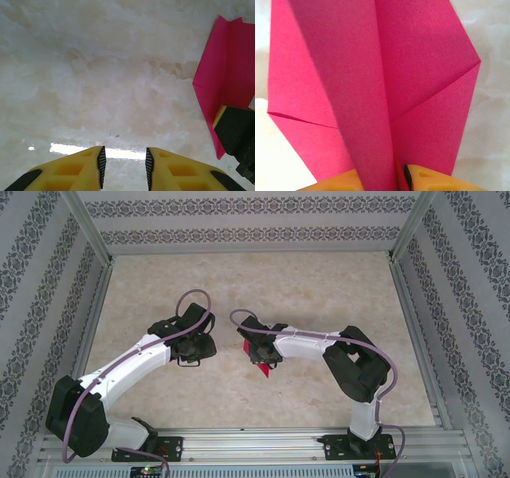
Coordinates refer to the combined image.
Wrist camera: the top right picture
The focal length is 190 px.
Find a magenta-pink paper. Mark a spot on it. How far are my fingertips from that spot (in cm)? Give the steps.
Where the fingertips would meet: pixel (391, 173), depth ≈ 9.3 cm
Magenta-pink paper: pixel (380, 70), depth ≈ 8.2 cm
Forward = object depth − fingertip depth = 8.2 − 9.3 = -1.1 cm
Right of the fingertips ≈ -0.5 cm
Down from the fingertips ≈ -4.9 cm
Total distance = √(forward² + right² + down²) = √((-1.1)² + (-0.5)² + (-4.9)²) = 5.0 cm
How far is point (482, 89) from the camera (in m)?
0.087
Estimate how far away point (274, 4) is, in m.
0.087
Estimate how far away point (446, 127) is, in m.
0.088
